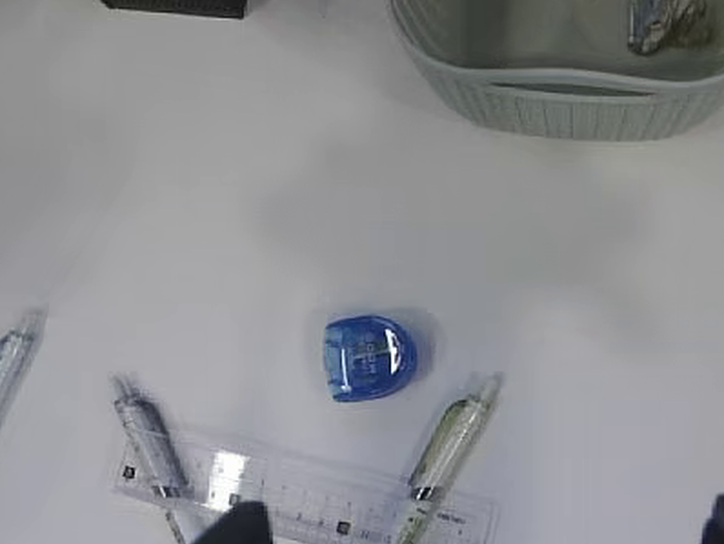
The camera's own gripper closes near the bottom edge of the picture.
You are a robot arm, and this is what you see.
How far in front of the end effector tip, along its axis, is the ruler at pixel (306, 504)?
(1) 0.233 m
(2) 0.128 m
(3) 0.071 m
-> 1
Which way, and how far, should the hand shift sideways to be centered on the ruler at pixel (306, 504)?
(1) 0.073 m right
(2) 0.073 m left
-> 2
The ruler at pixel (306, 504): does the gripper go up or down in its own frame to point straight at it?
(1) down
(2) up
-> 1
